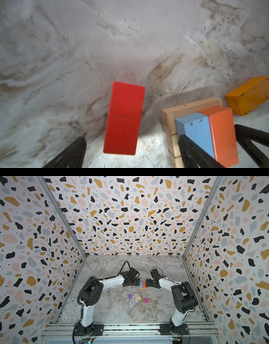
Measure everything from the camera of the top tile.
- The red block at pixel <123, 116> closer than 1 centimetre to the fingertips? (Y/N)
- N
